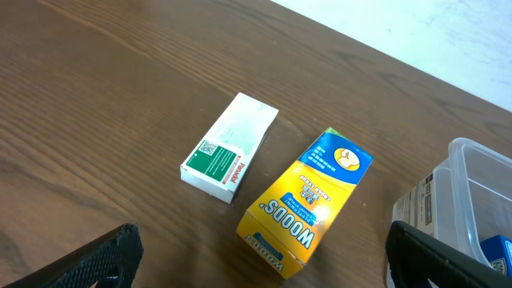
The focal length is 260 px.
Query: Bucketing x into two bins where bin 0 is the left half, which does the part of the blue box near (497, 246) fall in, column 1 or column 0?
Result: column 1
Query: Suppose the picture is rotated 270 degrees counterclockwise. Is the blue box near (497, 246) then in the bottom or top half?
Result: bottom
